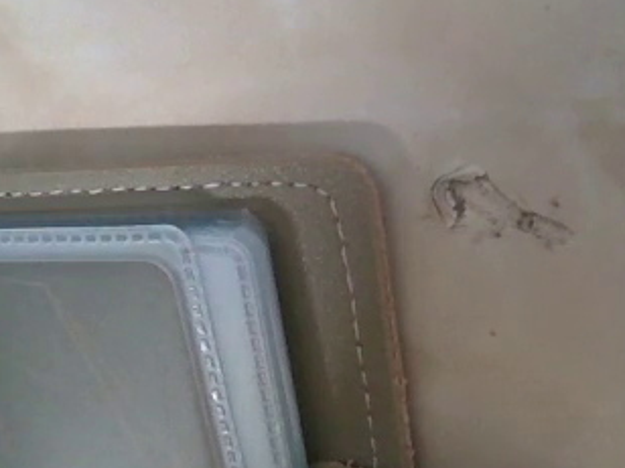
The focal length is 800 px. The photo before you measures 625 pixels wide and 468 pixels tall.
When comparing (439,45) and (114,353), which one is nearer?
(439,45)

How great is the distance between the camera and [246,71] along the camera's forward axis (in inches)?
3.38

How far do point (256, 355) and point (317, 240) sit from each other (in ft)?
0.049

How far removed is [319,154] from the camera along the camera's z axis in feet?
0.282

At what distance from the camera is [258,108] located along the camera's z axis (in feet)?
0.285

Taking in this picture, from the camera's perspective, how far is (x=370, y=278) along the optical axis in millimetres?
86

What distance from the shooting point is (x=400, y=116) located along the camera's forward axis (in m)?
0.081

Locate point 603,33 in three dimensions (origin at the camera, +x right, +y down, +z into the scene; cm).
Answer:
(2.6, -1.8, 7.0)

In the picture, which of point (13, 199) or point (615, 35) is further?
point (13, 199)

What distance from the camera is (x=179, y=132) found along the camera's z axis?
0.092 meters

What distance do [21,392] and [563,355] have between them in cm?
6.9

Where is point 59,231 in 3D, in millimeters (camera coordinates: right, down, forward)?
(-30, 0, 94)

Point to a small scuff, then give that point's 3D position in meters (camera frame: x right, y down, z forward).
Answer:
(496, 209), at (0.019, -0.002, 0.080)

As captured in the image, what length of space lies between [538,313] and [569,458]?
0.018m

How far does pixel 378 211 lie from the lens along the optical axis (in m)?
0.084

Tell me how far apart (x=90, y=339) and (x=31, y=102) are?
0.030m

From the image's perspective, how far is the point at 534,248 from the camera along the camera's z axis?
80 mm

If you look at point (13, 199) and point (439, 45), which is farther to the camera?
point (13, 199)
